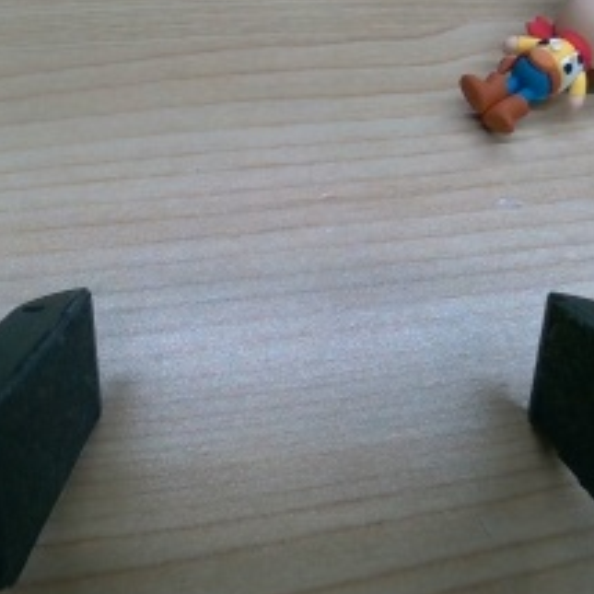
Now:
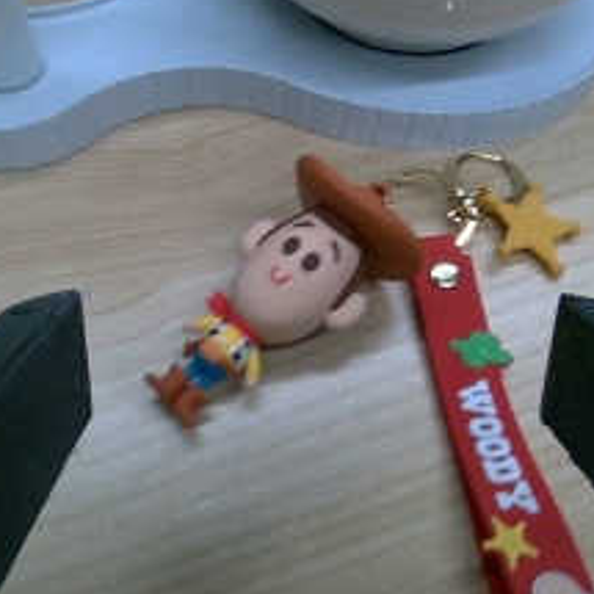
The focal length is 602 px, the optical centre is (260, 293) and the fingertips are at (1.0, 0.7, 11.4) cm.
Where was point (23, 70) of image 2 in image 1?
out of view
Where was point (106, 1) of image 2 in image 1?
out of view
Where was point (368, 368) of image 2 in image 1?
out of view
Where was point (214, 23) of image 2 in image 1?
out of view
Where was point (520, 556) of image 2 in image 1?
out of view
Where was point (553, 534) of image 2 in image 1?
out of view
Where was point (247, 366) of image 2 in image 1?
[573, 84]
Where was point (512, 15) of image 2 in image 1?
out of view
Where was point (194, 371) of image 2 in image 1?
[514, 84]
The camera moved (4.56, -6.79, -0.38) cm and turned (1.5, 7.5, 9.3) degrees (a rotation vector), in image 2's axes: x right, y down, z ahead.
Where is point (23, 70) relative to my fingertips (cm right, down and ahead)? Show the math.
Same point in image 1: out of view, so can't triangulate
Depth by eye ~ 17.7 cm
Right of the camera = (x - centre x) * depth / focal length = (23 - 260) * 17.7 / 602 = -7.0 cm
Down from the camera = (y - centre y) * depth / focal length = (70 - 293) * 17.7 / 602 = -6.6 cm
Offset = (right, down, depth) - fingertips = (-7.0, -6.6, 17.7) - (1.0, 0.7, 11.4) = (-8.0, -7.3, 6.3) cm
Between the fingers? no
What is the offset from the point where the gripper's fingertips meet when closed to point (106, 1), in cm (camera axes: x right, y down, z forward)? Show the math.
Same point in image 1: out of view, so can't triangulate
Depth by eye ~ 20.3 cm
Right of the camera = (x - centre x) * depth / focal length = (106 - 260) * 20.3 / 602 = -5.2 cm
Down from the camera = (y - centre y) * depth / focal length = (1 - 293) * 20.3 / 602 = -9.8 cm
Offset = (right, down, depth) - fingertips = (-5.2, -9.8, 20.3) - (1.0, 0.7, 11.4) = (-6.2, -10.5, 8.9) cm
Between the fingers? no
